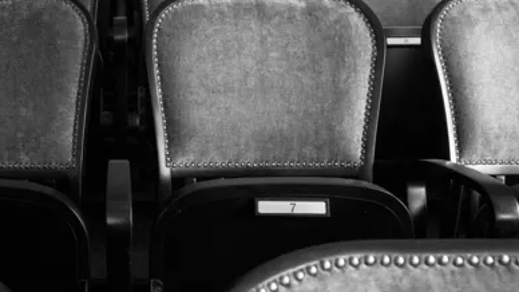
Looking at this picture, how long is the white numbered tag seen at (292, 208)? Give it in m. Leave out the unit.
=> 0.13
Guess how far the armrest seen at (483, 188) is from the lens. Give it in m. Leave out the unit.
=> 2.06
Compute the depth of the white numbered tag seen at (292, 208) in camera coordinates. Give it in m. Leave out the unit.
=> 2.03
